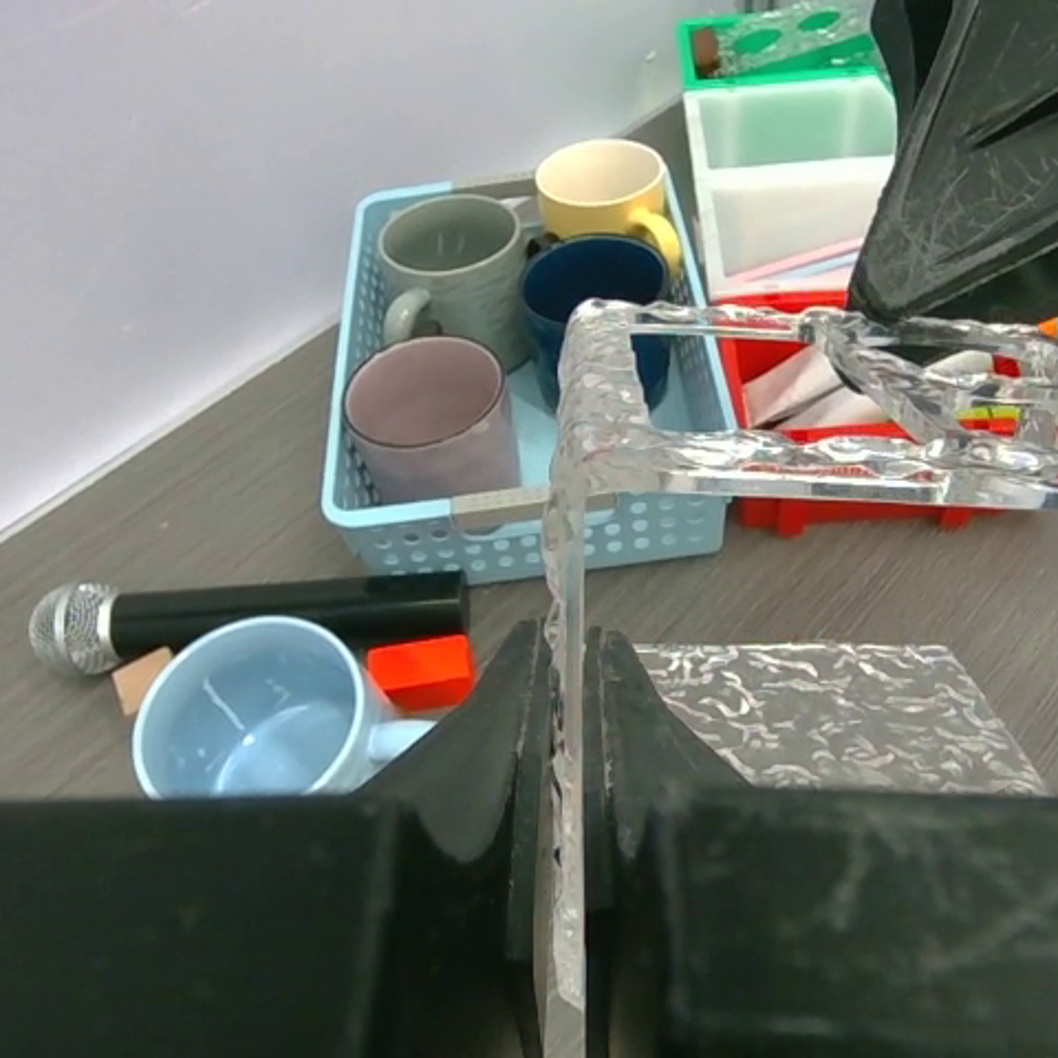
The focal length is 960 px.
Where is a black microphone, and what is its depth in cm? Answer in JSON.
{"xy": [95, 627], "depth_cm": 49.0}
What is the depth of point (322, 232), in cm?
68.1
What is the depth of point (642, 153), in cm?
60.7
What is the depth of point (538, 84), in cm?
75.9
